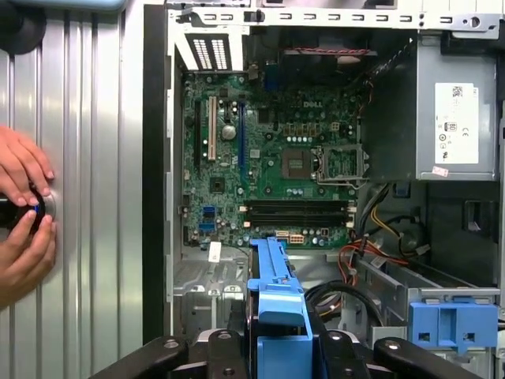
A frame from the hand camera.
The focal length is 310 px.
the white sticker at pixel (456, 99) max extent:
0.08 meters.
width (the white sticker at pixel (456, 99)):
0.04 meters.
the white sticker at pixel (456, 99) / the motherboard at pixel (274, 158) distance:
0.22 meters.
